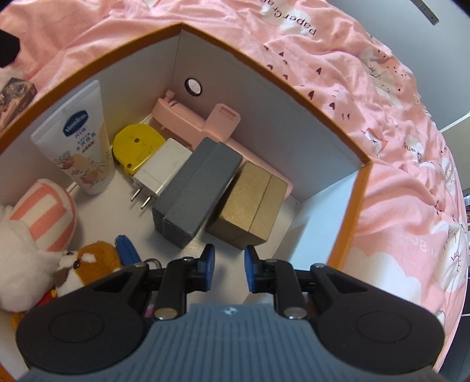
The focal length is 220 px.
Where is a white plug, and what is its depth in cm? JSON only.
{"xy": [162, 170], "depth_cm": 18.8}
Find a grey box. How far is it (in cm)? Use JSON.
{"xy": [197, 191], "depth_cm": 15.0}
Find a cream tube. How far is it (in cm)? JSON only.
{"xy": [79, 138], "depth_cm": 12.3}
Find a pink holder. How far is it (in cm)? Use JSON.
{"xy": [191, 123], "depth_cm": 21.0}
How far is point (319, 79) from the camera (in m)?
0.337
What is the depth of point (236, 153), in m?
0.168
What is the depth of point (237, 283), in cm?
20.1
